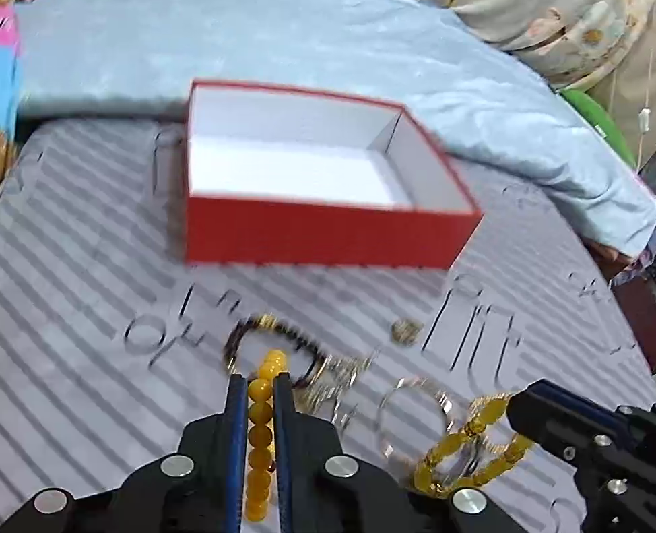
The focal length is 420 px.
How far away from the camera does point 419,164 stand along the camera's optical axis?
405 mm

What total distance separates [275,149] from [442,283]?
21.1 centimetres

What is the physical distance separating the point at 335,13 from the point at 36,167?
745mm

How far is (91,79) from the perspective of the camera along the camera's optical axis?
36.2 cm

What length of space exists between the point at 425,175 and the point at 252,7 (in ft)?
1.815

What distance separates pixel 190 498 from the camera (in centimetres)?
6.8

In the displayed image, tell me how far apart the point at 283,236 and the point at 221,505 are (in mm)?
229

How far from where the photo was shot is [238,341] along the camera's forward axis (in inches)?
10.03

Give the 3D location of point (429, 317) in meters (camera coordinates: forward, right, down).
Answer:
(0.318, 0.080, 0.039)

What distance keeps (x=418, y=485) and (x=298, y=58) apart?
0.526 m

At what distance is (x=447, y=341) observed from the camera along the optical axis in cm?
30.7

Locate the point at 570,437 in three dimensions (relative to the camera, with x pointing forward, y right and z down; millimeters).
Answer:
(128, 94, 62)

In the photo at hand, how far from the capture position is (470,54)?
0.924 meters

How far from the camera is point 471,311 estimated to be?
1.103 ft

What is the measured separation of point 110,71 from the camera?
383 mm

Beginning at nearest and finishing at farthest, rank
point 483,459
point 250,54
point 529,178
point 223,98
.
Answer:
point 483,459, point 223,98, point 250,54, point 529,178

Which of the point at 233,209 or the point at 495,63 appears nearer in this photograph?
the point at 233,209

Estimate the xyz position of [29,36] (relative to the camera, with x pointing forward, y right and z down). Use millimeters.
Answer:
(416, -412, -345)

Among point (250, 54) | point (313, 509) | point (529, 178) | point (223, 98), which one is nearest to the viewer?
point (313, 509)

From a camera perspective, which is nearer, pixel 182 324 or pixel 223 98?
pixel 182 324

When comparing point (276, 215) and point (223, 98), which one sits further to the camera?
point (223, 98)

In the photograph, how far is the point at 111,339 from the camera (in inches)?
8.95

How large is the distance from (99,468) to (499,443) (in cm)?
26.0
